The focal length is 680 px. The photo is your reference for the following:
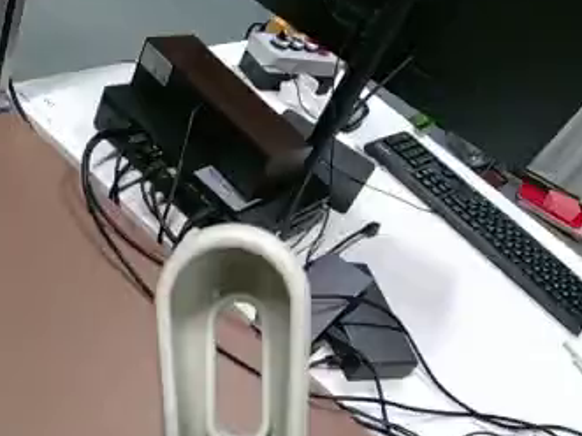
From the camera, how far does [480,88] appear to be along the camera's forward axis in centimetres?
92.0

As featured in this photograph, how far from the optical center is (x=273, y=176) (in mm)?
789

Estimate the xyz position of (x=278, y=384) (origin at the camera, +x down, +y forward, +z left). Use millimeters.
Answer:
(35, 140, 3)

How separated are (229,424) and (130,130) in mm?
389

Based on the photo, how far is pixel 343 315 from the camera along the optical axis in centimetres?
74.0

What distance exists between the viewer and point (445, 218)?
1077 mm

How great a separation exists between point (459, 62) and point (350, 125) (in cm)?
28.5

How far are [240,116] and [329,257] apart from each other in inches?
7.47

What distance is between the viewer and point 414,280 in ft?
3.018

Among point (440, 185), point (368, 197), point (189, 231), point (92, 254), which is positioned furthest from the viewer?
point (440, 185)

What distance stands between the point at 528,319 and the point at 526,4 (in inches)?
16.89

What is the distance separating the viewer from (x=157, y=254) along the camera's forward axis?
0.730 m

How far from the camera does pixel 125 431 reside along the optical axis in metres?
0.553

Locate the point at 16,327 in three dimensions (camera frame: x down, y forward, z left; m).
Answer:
(0.095, 0.580, 0.237)

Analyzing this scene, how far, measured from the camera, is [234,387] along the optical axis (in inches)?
25.20

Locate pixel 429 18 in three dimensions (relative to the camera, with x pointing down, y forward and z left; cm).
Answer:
(-25.5, 89.5, -17.8)

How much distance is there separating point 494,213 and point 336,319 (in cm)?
51.5

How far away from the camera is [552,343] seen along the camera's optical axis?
3.150 feet

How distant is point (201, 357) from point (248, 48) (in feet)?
3.417

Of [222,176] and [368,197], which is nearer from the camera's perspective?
[222,176]

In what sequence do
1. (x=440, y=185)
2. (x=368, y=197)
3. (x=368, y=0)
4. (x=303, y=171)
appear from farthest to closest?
1. (x=440, y=185)
2. (x=368, y=197)
3. (x=368, y=0)
4. (x=303, y=171)

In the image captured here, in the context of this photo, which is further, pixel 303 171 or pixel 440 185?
pixel 440 185

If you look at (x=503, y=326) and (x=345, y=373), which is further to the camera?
(x=503, y=326)
